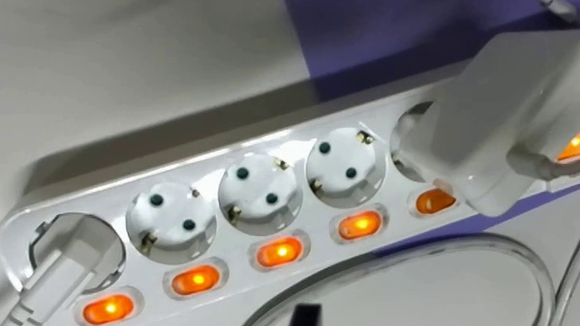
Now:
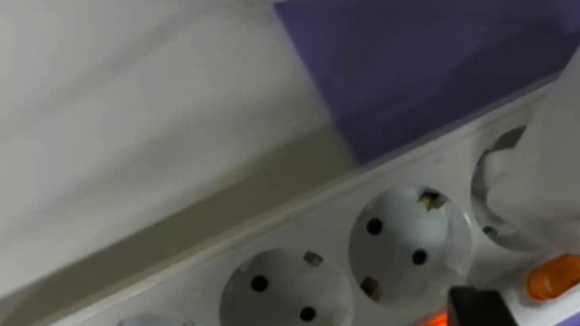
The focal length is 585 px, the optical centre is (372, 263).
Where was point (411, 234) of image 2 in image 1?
[348, 157]
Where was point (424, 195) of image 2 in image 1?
[360, 133]
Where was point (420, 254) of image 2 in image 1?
[352, 171]
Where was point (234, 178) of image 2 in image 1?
[232, 95]
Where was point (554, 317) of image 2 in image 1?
[431, 225]
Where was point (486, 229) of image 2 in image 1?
[396, 162]
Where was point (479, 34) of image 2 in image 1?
[419, 21]
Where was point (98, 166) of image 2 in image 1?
[136, 70]
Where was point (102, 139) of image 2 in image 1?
[141, 52]
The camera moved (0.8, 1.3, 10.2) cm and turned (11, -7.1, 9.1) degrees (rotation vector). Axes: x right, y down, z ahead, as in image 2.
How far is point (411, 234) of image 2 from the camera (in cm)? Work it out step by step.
Same point in image 1: (348, 157)
Lens distortion: small
Corrected for the turn = (348, 157) rotated by (-11, 7.1, -9.1) degrees = (413, 269)
Parallax in y = 269 - 234 = 35 px
Pixels from centre = 269 - 263 = 6 px
Depth = (focal length · move down - pixels from centre · move ahead) / parallax = (585 · 1.3 - 6 · 10.2) / 35 = (760.5 - 61.2) / 35 = 699.3 / 35 = 20.0 cm
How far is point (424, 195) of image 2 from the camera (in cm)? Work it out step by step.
Same point in image 1: (360, 133)
Lens distortion: small
Corrected for the turn = (360, 133) rotated by (-11, 7.1, -9.1) degrees = (421, 245)
Parallax in y = 245 - 195 = 50 px
Pixels from centre = 245 - 263 = -18 px
Depth = (focal length · move down - pixels from centre · move ahead) / parallax = (585 · 1.3 - (-18) · 10.2) / 50 = (760.5 - (-183.6)) / 50 = 944.1 / 50 = 18.9 cm
